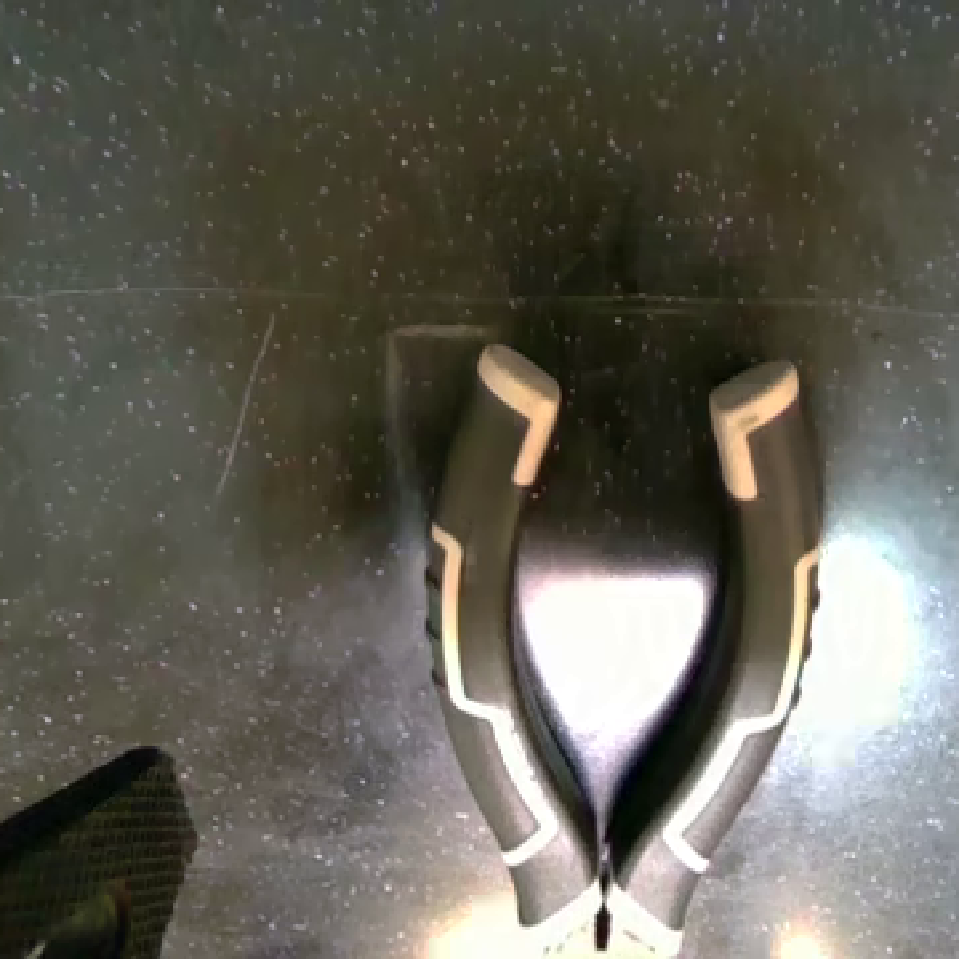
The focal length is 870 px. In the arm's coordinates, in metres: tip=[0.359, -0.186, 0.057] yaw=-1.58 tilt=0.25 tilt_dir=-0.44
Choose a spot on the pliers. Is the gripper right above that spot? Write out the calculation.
Pliers: at (584, 883)
Where the gripper would land: (572, 636)
Error right in the picture ≈ 0.001 m
Error up in the picture ≈ -0.036 m
Picture right, in the arm's axes = (cos(yaw), sin(yaw)) = (cos(-1.58), sin(-1.58)) = (-0.009, -1.000)
Picture up, in the arm's axes = (-sin(yaw), cos(yaw)) = (1.000, -0.009)
Move = error right × picture right + error up × picture up = 0.001 × (-0.009, -1.000) + (-0.036) × (1.000, -0.009) = (-0.036, -0.001) m
New position = tip + move = (0.359, -0.186) + (-0.036, -0.001) = (0.323, -0.187) m
Length of the move = √((-0.036)² + (-0.001)²) = 0.036 m
Lined up (within 0.02 m)? 0.036 ≥ 0.02, so no
